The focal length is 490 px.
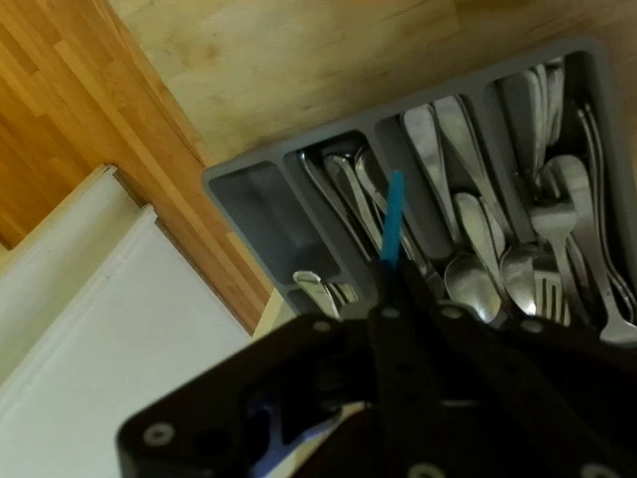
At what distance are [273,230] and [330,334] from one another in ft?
0.941

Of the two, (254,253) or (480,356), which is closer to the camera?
(480,356)

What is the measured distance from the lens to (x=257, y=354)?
0.108 metres

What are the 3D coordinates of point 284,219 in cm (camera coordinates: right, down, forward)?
(-2.9, -1.6, 40.5)

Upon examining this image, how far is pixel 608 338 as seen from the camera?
1.141 feet

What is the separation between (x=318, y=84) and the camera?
0.322 metres

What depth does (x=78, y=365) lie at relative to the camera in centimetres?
145.5

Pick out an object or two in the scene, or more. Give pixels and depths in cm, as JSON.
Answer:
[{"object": "cutlery", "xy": [470, 282], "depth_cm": 38.2}]

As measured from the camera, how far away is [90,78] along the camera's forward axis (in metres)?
1.475

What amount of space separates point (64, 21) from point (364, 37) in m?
1.411

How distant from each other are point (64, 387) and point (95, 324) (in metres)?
0.203

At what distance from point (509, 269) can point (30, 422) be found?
1.418 m

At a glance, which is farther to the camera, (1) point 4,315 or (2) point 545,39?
(1) point 4,315

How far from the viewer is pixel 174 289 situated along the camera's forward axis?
5.977 feet

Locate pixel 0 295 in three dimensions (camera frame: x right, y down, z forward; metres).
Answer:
(-0.879, 0.157, 1.319)

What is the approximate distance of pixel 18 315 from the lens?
4.434 feet

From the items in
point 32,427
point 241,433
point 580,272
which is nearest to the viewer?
point 241,433

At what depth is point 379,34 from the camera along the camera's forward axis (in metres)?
0.291
